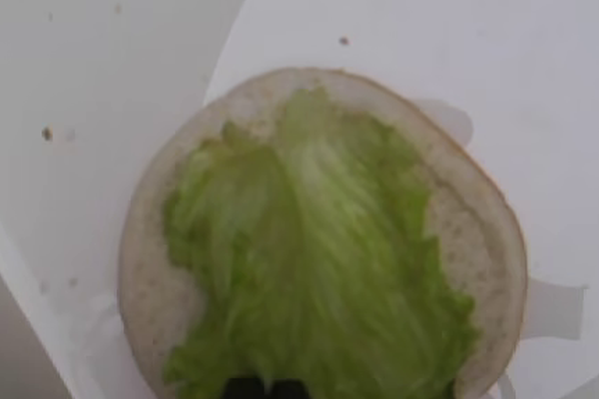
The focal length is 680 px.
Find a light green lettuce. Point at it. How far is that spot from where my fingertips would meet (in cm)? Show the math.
Where the fingertips would meet: pixel (265, 385), depth ≈ 12.2 cm
Light green lettuce: pixel (296, 228), depth ≈ 13.0 cm
Ahead = object depth - fingertip depth = 13.0 - 12.2 = 0.8 cm
Right of the fingertips ≈ 0.6 cm
Down from the fingertips ≈ -2.8 cm
Distance = sqrt(ahead^2 + right^2 + down^2) = sqrt(0.8^2 + 0.6^2 + (-2.8)^2) = 3.0 cm
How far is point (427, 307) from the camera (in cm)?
13.1
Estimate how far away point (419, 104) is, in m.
0.153
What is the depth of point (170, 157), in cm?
15.1
